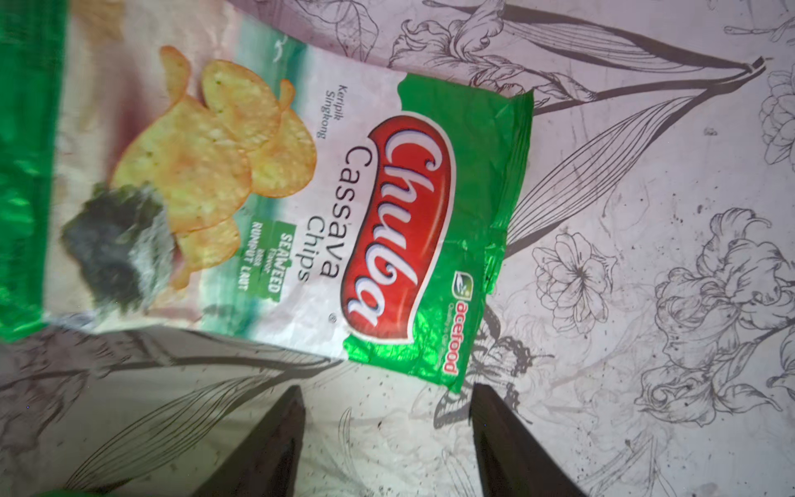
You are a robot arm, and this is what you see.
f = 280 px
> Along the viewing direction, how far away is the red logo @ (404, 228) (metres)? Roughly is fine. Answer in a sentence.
The red logo @ (404, 228) has a depth from the camera of 0.17 m.
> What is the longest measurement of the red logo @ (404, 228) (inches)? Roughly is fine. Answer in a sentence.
End to end, the red logo @ (404, 228) spans about 5 in.
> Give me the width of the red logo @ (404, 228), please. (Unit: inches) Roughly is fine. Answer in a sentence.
The width of the red logo @ (404, 228) is 2 in.
